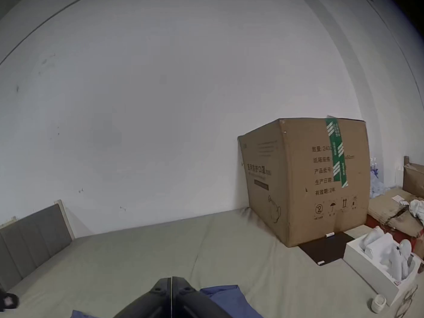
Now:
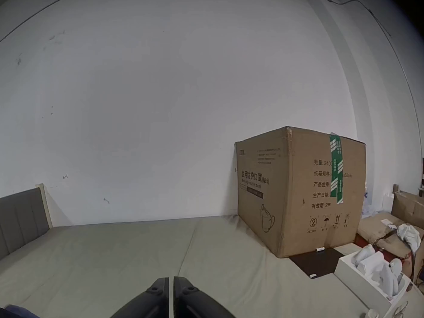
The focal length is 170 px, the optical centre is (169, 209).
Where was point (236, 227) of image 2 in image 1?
[248, 220]
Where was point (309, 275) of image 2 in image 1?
[317, 262]
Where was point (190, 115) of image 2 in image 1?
[190, 117]
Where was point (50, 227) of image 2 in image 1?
[72, 239]
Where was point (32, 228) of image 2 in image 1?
[55, 242]
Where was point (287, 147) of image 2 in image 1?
[282, 139]
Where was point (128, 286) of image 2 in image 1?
[147, 286]
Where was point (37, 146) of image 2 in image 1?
[50, 165]
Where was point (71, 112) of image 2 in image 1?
[77, 130]
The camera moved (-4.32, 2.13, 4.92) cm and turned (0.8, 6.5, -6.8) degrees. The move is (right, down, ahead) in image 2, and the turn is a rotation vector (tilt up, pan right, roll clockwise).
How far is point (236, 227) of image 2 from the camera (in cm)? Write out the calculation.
Match in image 1: (248, 220)
Lens distortion: too large to triangulate
Depth by eye ≈ 91.5 cm
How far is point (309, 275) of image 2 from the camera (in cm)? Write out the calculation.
Match in image 1: (317, 262)
Lens distortion: too large to triangulate
Depth by eye ≈ 42.6 cm
